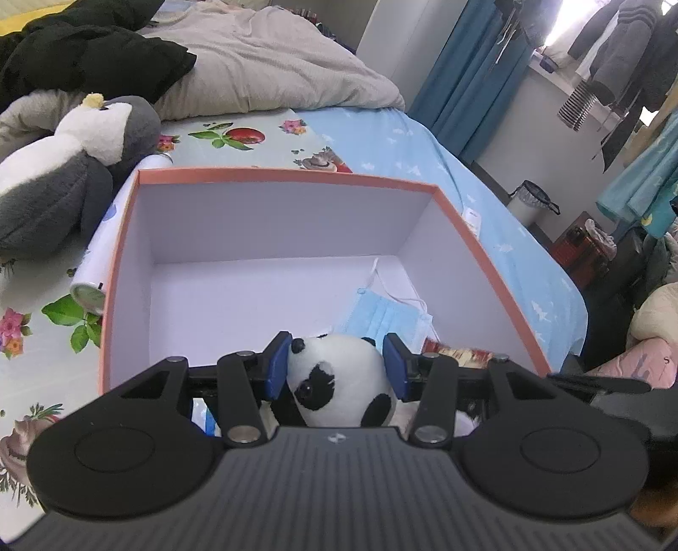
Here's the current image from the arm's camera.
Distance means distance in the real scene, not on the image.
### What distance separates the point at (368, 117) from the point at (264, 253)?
~52.4 centimeters

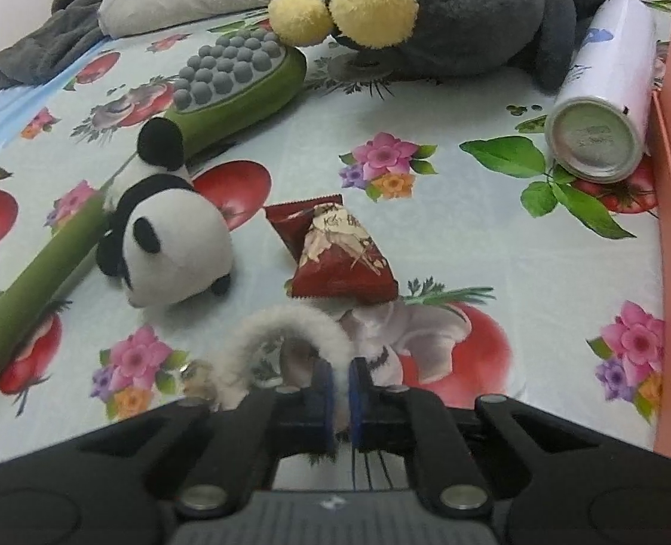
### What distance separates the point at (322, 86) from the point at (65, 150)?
~26.3 centimeters

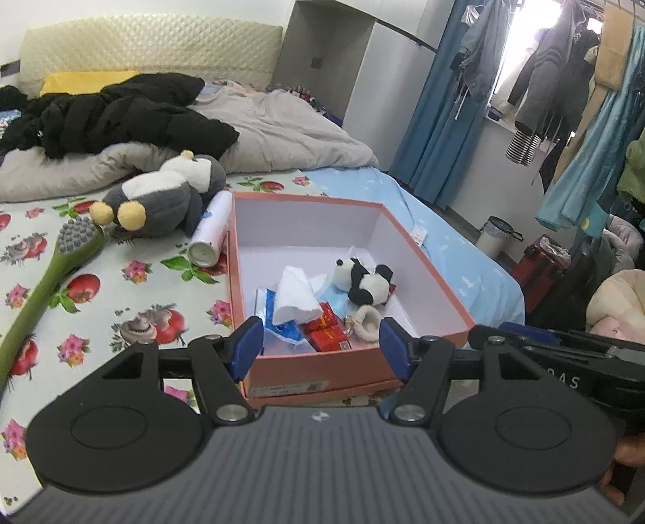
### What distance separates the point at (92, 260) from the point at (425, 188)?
~246.3 centimeters

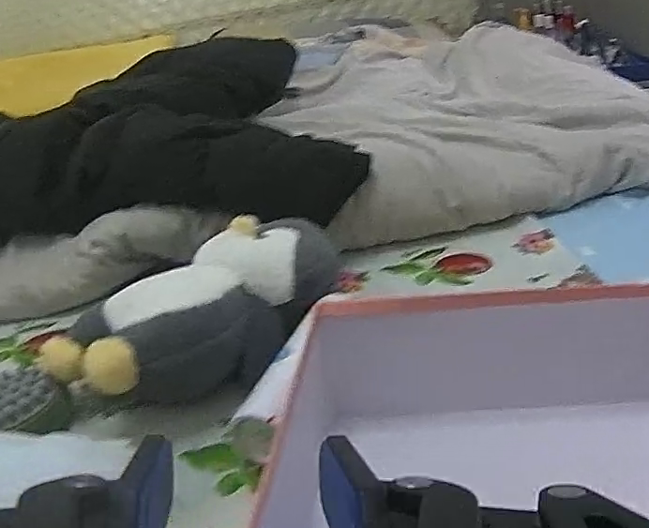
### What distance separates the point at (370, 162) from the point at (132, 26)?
~140.4 centimeters

